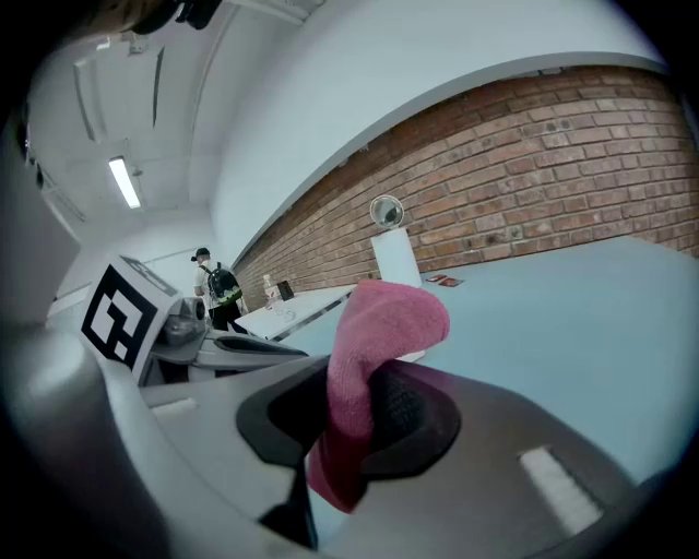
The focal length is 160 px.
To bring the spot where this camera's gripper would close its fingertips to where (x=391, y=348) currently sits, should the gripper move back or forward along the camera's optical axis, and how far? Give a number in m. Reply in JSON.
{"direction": "back", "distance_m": 0.025}

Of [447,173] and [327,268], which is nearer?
[447,173]

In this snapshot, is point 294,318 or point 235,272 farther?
point 235,272

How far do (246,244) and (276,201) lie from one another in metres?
0.98

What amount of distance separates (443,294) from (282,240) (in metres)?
1.40

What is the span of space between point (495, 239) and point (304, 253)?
1194 millimetres

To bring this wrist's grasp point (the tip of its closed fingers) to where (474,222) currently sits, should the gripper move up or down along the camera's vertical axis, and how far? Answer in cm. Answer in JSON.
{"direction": "up", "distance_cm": 25.6}

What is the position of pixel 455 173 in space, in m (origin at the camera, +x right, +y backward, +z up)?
(0.400, -0.520, 0.397)

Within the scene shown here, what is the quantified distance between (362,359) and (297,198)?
1.20 meters

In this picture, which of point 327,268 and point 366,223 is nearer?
point 366,223

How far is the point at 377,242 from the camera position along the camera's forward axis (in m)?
0.54

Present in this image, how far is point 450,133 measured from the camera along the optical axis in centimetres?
47.4

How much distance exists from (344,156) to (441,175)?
47.8 centimetres

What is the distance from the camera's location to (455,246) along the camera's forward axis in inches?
23.88

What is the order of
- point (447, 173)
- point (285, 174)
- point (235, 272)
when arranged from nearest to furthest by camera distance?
point (447, 173)
point (285, 174)
point (235, 272)

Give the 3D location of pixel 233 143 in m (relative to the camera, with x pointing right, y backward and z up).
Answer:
(-1.444, -1.403, 1.585)

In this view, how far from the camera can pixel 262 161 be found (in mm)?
1081

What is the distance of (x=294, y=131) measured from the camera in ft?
2.59

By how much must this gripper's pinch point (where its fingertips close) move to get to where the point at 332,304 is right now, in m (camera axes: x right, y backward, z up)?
(-0.098, -0.722, -0.096)

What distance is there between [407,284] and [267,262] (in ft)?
5.68

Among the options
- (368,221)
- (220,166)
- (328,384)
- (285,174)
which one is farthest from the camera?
(220,166)

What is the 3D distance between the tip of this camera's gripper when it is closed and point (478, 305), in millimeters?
335

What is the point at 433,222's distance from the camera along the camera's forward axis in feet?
2.10

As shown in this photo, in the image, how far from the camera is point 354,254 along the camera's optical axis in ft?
3.13

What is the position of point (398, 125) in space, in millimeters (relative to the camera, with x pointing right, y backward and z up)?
(202, -577, 677)

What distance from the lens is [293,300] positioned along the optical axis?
1.12m

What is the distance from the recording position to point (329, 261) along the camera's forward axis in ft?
3.62
